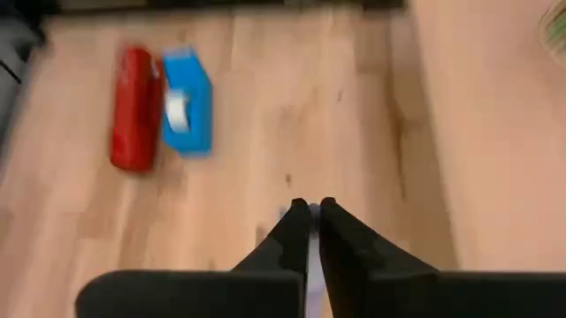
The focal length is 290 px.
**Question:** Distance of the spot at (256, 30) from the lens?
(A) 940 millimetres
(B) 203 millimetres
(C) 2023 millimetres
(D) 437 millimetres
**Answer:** (D)

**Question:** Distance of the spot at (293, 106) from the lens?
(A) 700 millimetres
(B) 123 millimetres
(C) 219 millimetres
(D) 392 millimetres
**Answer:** (D)

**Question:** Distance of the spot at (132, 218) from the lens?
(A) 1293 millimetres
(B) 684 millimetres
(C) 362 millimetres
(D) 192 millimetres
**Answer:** (C)

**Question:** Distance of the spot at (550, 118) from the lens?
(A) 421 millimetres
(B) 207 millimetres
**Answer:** (B)

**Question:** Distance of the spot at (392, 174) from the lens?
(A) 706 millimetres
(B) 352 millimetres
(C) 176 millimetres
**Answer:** (B)

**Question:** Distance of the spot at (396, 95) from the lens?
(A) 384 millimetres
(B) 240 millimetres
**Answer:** (A)

